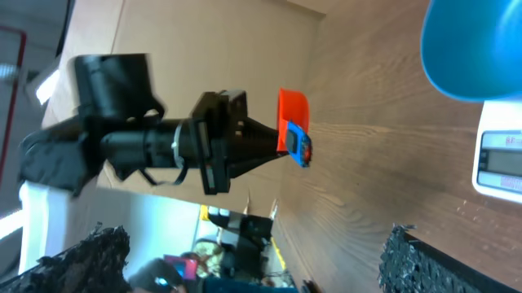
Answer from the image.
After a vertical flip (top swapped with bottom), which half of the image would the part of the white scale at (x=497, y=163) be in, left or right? Right.
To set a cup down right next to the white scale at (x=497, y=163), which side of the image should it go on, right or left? Right.
